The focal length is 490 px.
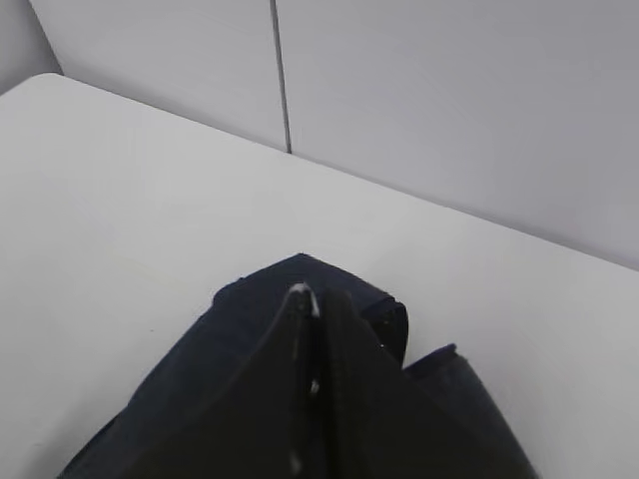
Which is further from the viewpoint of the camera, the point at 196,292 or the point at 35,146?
the point at 35,146

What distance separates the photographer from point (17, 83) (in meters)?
0.676

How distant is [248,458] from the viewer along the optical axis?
0.191ft

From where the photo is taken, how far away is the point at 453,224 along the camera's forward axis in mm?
443

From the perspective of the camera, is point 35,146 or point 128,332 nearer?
point 128,332

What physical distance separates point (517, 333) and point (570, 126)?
0.509ft

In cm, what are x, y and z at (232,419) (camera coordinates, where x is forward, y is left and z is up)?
(6.8, 1.2, -2.7)

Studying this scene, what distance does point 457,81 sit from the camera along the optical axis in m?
0.370

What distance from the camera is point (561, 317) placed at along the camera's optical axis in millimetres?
373

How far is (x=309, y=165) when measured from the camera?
0.513 m

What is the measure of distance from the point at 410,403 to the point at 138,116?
594mm

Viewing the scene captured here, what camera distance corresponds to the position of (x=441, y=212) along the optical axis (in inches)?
17.89

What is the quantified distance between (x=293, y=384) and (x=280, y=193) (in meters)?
0.417

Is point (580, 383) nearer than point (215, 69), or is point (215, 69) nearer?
point (580, 383)

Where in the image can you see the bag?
(239, 308)

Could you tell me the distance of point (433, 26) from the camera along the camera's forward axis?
0.349m

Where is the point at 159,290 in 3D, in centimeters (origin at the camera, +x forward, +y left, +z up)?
(42.4, 14.0, -6.0)

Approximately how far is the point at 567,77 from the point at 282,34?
22.9 centimetres
